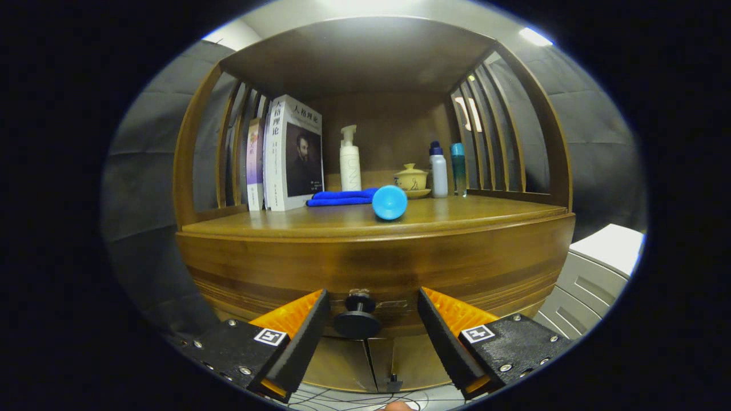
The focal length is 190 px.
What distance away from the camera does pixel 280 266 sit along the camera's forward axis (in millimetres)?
151

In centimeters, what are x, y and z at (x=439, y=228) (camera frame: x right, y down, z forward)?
(5.7, 1.5, 14.7)

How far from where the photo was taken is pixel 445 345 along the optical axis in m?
0.067

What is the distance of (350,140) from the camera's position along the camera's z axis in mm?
395

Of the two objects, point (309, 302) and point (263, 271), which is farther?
point (263, 271)

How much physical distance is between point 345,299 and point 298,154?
1.054 feet

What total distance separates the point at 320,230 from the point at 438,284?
0.117 meters

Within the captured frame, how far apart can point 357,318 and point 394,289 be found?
0.154 feet

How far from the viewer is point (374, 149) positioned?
0.485m

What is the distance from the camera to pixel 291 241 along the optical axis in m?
0.150

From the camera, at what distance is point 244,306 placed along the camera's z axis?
6.26 inches

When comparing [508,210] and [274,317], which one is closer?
[274,317]

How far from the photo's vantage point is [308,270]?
150 millimetres

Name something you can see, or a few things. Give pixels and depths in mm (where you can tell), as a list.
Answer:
- wooden countertop (457, 214)
- round black drawer knob (358, 319): 113 mm
- blue ball (389, 202): 165 mm

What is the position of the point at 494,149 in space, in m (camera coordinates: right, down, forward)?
(0.258, -0.152, 0.306)

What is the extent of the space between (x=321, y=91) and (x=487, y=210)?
1.753ft

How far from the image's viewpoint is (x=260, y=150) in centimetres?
32.6

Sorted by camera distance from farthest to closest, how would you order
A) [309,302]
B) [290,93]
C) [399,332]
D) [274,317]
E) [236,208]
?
[290,93] → [236,208] → [399,332] → [309,302] → [274,317]
